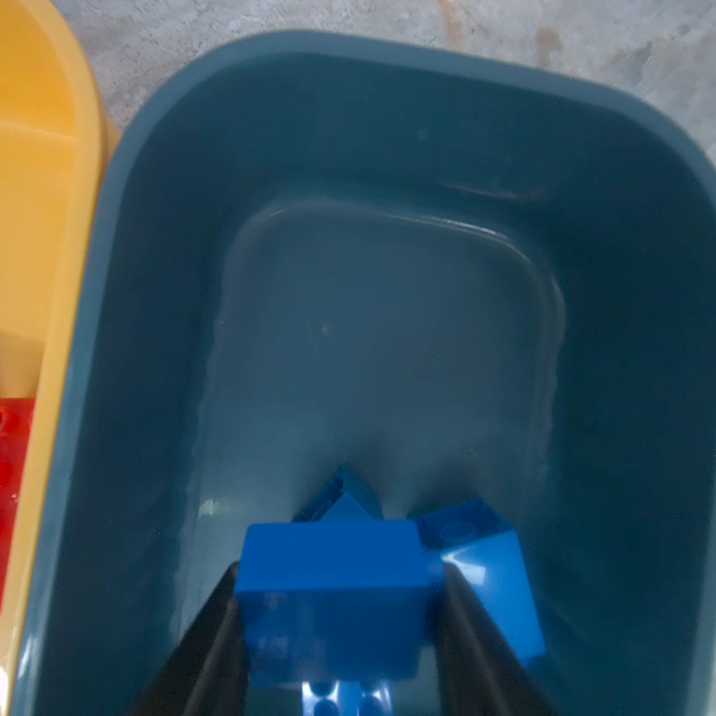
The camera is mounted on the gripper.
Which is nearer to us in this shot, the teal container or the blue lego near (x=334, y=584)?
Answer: the blue lego
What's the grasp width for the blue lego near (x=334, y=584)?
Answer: 38 mm
